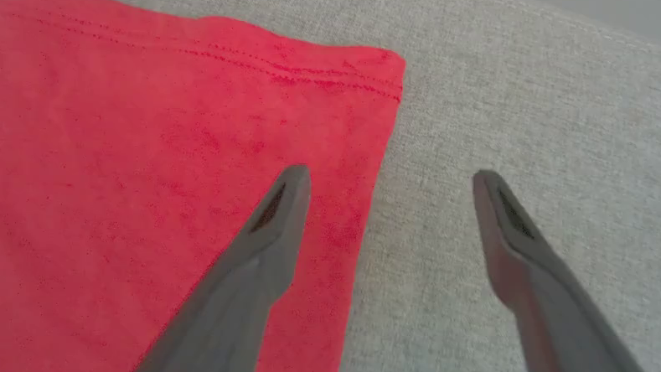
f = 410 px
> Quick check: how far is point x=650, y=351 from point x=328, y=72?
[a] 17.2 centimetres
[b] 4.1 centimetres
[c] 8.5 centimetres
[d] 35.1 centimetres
a
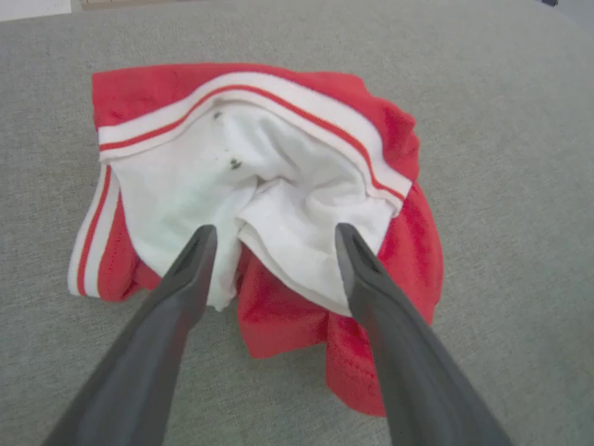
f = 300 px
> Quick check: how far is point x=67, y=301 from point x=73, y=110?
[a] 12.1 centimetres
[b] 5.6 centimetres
a
